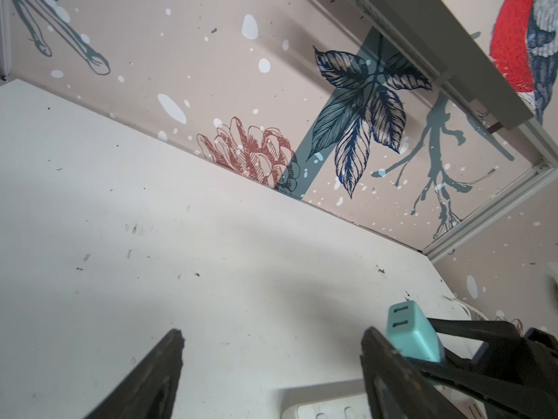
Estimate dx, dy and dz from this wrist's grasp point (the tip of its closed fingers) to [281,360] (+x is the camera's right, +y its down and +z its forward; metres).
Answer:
(0.006, 0.126, 0.201)

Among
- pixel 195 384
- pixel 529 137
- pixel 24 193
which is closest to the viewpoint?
pixel 195 384

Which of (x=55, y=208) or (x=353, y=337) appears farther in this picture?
(x=353, y=337)

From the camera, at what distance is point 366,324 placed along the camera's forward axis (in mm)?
432

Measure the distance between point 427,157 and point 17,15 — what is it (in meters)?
0.87

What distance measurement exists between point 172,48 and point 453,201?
0.85 metres

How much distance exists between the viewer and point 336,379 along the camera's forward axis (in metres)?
0.32

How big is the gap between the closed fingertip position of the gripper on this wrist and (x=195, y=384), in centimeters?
19.2

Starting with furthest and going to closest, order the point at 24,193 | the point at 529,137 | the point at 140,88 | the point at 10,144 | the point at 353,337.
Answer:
the point at 529,137, the point at 140,88, the point at 353,337, the point at 10,144, the point at 24,193

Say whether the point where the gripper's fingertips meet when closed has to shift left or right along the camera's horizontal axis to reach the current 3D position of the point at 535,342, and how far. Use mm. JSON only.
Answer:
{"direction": "right", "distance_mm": 214}

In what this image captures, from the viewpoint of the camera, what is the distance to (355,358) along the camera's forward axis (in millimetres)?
365

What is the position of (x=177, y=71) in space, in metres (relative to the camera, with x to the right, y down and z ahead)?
(-0.189, -0.239, 0.425)

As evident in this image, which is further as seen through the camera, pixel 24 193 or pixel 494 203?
pixel 494 203

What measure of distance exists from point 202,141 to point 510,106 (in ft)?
1.82

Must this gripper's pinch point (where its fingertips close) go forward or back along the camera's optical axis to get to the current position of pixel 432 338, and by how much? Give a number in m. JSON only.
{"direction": "forward", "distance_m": 0.102}

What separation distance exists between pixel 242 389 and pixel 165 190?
0.28 meters

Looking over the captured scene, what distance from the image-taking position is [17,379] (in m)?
0.17

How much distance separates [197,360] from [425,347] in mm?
211

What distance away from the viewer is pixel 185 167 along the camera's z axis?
1.436ft

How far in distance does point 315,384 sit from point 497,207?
798 millimetres

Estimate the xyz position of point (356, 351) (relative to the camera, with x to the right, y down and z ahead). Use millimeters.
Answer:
(121, 207, 376)

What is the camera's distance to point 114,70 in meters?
0.41

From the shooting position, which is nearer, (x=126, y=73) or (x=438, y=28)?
(x=438, y=28)

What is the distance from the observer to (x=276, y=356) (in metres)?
0.30

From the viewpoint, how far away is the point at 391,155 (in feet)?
2.04

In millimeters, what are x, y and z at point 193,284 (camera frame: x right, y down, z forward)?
(-110, 89, 297)

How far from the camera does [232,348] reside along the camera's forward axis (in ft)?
0.90
